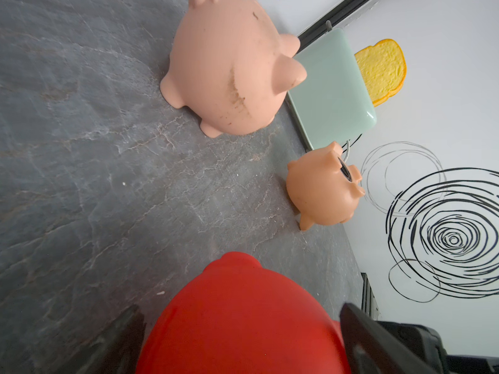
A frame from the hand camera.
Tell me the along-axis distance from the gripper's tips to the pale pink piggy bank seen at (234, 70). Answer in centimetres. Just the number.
12.1

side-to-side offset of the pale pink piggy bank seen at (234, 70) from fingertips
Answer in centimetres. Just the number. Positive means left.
0.4

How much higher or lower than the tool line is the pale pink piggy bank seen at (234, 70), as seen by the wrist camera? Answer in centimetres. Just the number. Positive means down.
-9.1

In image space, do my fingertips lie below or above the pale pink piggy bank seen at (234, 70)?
below

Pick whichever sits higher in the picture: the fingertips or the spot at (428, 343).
the fingertips

